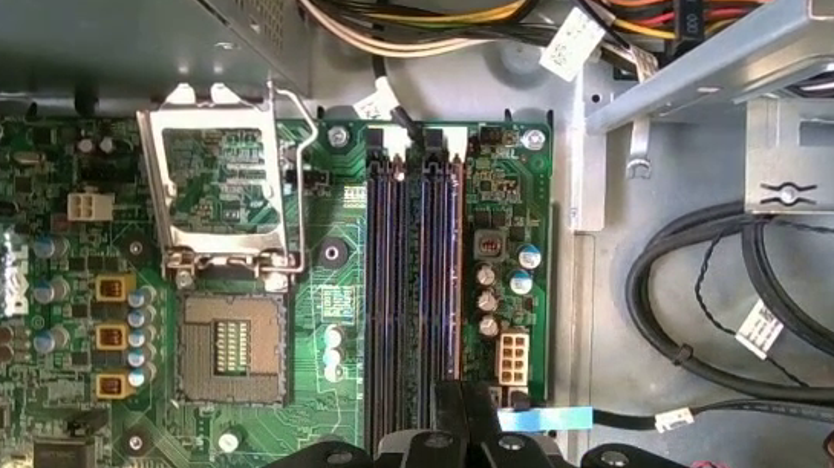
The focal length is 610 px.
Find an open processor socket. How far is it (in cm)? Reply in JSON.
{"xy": [236, 351], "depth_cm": 22.9}
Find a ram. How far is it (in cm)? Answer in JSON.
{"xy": [456, 291], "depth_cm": 21.4}
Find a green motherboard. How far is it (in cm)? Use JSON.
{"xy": [68, 367], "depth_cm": 23.2}
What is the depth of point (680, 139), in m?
0.23
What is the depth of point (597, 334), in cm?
24.1
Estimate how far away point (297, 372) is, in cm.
23.0
